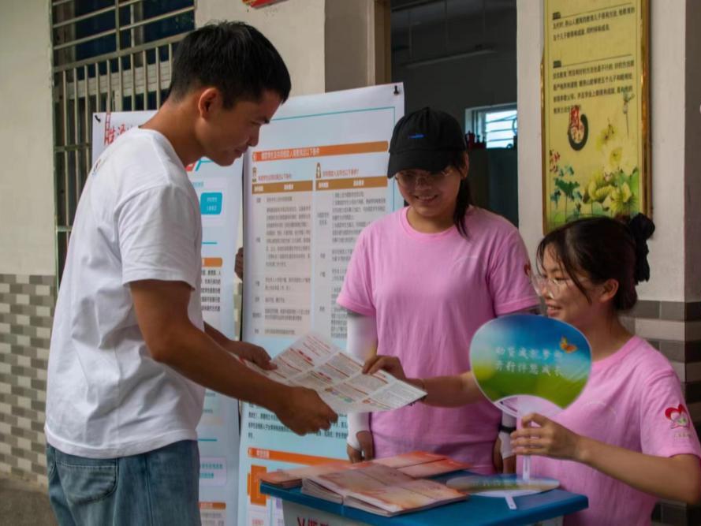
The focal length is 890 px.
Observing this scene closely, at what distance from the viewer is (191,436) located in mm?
1536

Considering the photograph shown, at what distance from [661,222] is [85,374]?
156 cm

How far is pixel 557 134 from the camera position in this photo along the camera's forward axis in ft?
8.40

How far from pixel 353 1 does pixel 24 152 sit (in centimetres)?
231

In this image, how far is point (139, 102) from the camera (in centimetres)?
419

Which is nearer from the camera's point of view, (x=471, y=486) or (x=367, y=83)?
(x=471, y=486)

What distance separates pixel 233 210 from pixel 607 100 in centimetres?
124

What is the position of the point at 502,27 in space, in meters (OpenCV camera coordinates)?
(1.25, -1.93, 7.28)

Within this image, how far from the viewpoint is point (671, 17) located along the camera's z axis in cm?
230

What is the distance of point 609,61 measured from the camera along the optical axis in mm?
2416

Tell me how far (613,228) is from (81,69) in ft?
11.6

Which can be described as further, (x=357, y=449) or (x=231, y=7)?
(x=231, y=7)

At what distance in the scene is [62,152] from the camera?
4.60m

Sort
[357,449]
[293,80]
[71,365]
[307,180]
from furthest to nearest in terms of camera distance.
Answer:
[293,80] → [307,180] → [357,449] → [71,365]

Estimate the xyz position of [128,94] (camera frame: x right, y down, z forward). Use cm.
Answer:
(-107, -81, 427)

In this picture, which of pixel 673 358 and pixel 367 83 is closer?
pixel 673 358

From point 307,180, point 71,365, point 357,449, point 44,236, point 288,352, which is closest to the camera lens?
point 71,365

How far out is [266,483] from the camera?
5.51 ft

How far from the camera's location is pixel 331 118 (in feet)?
8.93

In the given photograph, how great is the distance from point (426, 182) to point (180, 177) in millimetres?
751

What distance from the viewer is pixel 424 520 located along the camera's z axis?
55.7 inches

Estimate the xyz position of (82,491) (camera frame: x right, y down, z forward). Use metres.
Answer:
(-0.46, 0.39, 1.53)

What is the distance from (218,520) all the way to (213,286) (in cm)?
79
